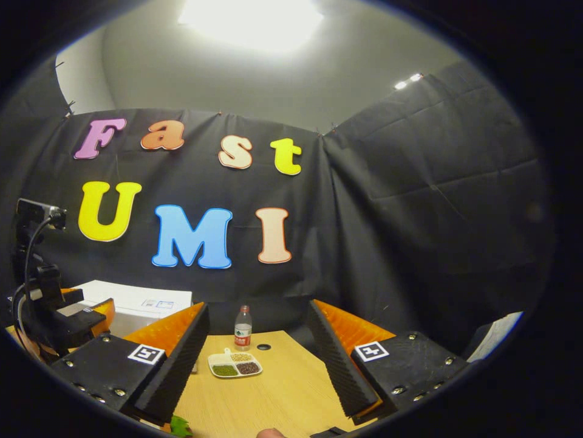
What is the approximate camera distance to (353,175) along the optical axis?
977 mm

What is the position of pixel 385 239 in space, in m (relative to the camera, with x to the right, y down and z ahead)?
(0.436, 0.100, 0.809)

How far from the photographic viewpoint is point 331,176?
3.682ft

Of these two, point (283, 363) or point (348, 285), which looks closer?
point (283, 363)

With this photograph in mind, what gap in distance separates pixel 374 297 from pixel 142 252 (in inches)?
41.95

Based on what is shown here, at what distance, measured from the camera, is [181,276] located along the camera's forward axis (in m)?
0.68

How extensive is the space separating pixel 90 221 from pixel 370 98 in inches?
67.87

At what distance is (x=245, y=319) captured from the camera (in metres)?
0.58

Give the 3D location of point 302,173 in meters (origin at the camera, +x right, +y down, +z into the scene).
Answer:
(0.071, -0.296, 1.097)

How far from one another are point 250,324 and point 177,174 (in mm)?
803

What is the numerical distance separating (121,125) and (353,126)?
1.35m

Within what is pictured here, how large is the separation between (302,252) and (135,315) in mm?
799

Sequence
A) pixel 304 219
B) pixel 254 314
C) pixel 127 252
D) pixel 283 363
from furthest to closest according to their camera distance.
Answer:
pixel 304 219 > pixel 254 314 > pixel 127 252 > pixel 283 363

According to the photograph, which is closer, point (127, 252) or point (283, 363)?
point (283, 363)

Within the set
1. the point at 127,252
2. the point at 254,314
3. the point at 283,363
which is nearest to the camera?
the point at 283,363

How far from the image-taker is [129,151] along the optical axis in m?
0.66

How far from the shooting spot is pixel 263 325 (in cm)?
78.1

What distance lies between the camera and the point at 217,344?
55.9 cm

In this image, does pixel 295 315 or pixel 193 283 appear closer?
pixel 193 283

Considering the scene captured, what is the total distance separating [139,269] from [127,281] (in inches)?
3.68

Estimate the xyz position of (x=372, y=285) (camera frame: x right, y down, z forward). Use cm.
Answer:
(39.8, 34.4, 81.9)

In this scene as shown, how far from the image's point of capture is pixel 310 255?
0.98m

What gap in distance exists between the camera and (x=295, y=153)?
1.12 m
